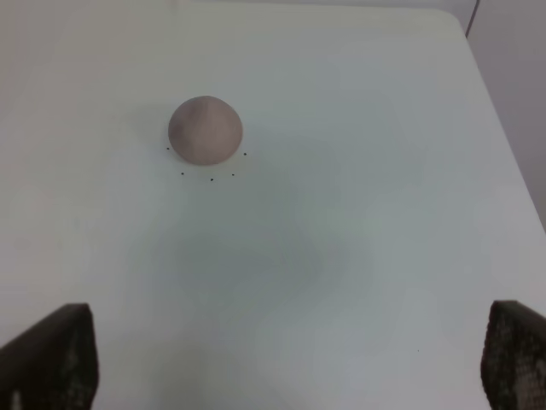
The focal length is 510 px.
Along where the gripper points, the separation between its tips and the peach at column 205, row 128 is 35.4 centimeters.
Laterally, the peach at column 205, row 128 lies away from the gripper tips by 6.3 centimeters left.
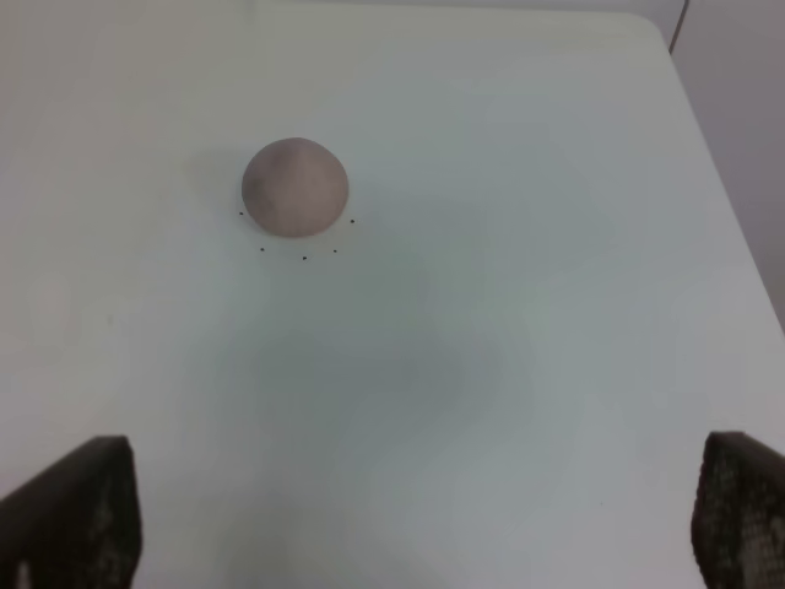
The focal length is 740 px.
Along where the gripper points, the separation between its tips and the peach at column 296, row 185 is 35.4 centimeters.
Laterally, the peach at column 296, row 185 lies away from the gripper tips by 6.2 centimeters left.
